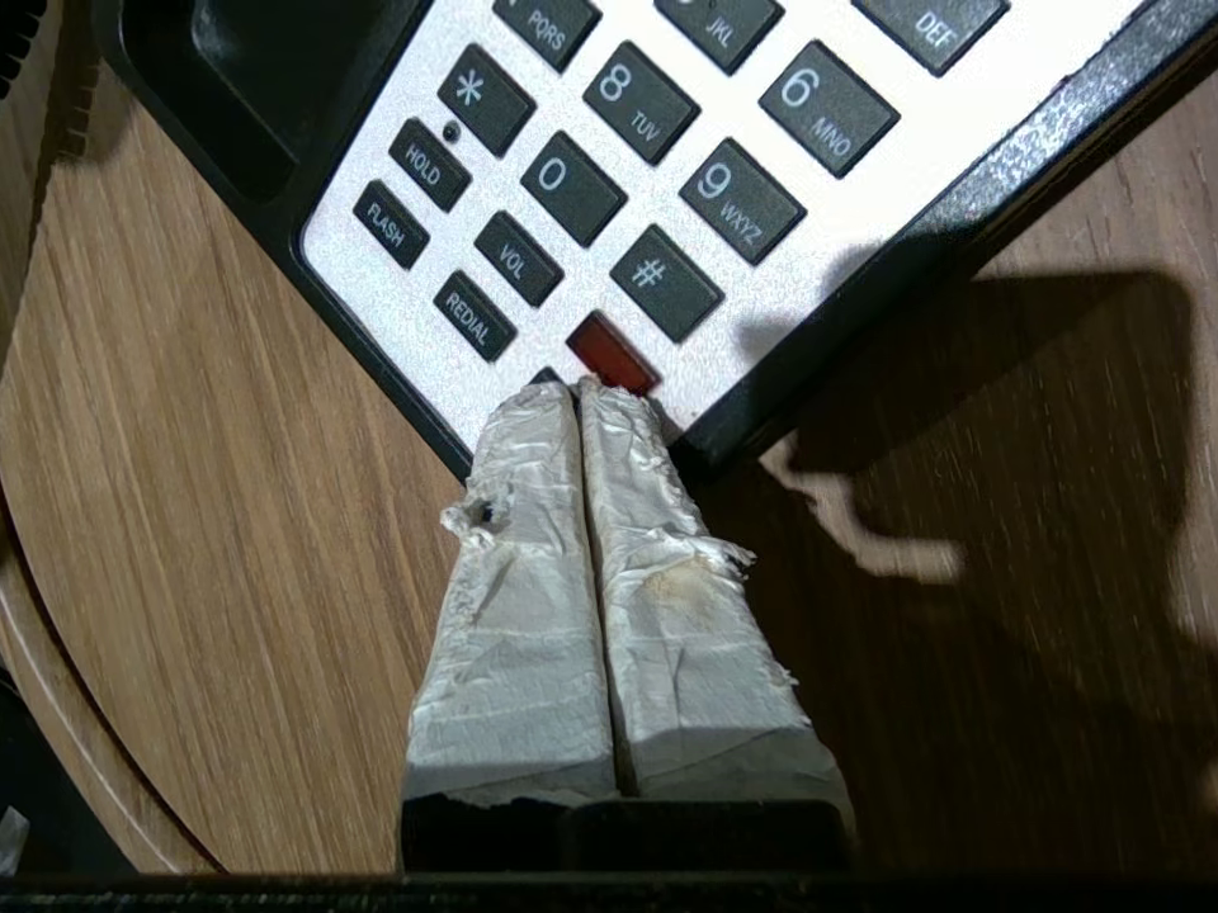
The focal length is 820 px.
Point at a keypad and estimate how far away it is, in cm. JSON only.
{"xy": [824, 105], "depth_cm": 10.6}
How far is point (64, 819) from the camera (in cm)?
41.8
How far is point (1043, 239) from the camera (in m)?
0.126
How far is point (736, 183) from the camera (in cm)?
11.4
